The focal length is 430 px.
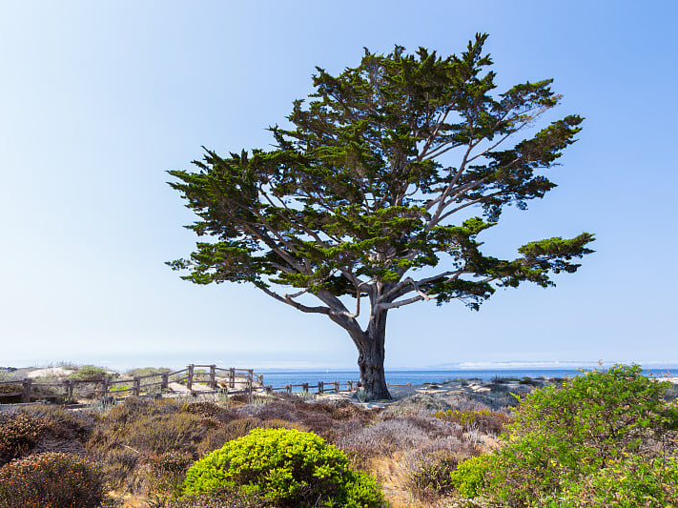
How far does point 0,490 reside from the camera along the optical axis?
4514mm

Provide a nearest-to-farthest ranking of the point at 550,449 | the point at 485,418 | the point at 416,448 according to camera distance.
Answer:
the point at 550,449, the point at 416,448, the point at 485,418

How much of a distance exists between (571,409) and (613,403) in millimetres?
396

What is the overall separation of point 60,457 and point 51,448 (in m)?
2.27

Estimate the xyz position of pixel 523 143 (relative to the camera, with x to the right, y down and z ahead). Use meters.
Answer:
(8.80, -5.31, 20.40)

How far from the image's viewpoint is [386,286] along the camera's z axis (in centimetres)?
2163

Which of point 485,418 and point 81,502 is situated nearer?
point 81,502

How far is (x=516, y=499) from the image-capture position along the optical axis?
4.42 meters

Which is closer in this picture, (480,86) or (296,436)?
(296,436)

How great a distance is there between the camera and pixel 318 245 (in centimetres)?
1995

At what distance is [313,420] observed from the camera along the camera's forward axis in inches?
436

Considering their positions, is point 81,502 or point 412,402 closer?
point 81,502

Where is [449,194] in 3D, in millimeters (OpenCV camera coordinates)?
(5847, -3144, 22532)

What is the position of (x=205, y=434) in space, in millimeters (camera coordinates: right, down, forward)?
(-2667, 3594, 8510)

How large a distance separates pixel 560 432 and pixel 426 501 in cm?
244

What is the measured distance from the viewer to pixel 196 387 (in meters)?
25.5

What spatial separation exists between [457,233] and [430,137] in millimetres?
6957

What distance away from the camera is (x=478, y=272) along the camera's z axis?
63.3 feet

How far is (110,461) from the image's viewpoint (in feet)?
21.9

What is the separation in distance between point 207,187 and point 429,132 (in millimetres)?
11416

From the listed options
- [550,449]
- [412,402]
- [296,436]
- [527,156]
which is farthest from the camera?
[527,156]

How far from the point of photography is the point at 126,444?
7678 mm

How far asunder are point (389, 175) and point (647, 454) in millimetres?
17659
